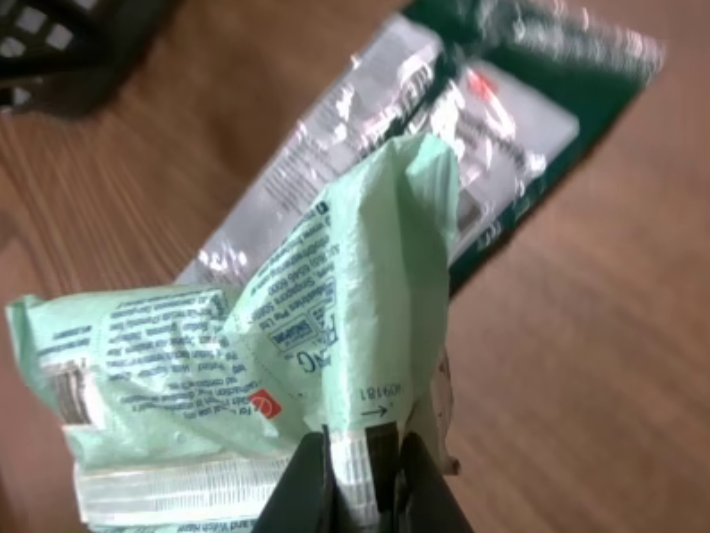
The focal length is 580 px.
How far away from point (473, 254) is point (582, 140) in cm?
6.6

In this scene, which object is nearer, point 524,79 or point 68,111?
point 524,79

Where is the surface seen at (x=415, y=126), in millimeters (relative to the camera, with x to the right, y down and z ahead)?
(30, -68, 280)

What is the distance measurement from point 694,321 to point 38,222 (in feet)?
1.514

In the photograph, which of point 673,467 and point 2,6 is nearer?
point 673,467

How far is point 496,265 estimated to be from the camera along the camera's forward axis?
24.7 cm

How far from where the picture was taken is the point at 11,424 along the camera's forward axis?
1.349 ft

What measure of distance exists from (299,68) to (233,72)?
5.9 centimetres

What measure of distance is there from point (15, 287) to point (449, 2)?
1.274 ft

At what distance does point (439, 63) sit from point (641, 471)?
0.201 metres

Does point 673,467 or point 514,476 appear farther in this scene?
point 514,476

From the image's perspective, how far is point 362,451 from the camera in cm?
8.5

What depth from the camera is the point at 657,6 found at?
23.9 cm

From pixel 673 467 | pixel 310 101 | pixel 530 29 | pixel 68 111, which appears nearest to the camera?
pixel 673 467

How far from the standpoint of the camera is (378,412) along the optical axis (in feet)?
0.290

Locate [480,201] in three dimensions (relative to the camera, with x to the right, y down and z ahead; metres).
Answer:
(0.055, -0.028, 0.251)

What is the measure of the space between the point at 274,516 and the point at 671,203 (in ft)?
0.670

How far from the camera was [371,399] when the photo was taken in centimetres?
8.9

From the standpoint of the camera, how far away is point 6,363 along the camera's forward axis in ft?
1.430

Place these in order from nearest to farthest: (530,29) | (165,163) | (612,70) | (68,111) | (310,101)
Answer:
(612,70)
(530,29)
(310,101)
(165,163)
(68,111)

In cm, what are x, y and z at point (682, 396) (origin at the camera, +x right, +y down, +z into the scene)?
(11.3, 4.5, 19.8)

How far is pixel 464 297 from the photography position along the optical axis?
0.251 meters

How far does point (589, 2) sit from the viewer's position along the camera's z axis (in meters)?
0.257
